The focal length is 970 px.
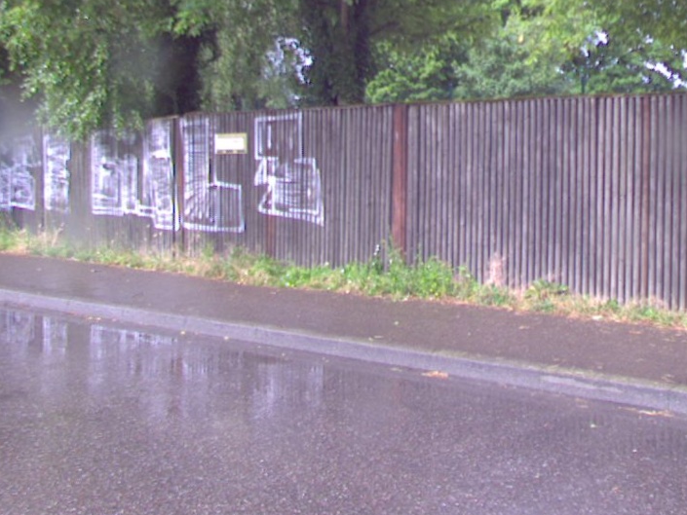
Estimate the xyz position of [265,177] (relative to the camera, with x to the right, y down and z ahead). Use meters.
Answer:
(-0.94, -0.99, 12.44)

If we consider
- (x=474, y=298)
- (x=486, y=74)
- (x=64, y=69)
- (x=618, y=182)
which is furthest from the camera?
(x=486, y=74)

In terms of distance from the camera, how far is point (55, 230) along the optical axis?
16396mm

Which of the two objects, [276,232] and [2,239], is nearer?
[276,232]

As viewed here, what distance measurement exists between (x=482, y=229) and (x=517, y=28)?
326 cm

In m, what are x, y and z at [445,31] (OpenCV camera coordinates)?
(1.44, -3.09, 13.40)

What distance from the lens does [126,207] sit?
48.7ft

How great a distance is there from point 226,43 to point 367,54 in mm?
7104

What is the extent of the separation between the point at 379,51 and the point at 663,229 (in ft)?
17.7

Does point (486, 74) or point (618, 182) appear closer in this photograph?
point (618, 182)

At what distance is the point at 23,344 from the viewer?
1749 cm

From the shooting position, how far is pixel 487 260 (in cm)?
1013

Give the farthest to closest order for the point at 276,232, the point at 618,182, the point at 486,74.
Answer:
the point at 486,74 > the point at 276,232 > the point at 618,182

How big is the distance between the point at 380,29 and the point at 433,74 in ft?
102

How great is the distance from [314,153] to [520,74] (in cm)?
3241

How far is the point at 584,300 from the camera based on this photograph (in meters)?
9.31

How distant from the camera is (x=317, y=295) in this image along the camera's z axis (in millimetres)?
10872

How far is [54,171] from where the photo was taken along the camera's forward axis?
54.1ft

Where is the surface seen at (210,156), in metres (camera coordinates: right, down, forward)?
(-1.72, -1.33, 13.20)

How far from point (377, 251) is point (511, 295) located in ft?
6.99

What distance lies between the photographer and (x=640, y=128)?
349 inches

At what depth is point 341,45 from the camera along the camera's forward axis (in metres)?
12.3
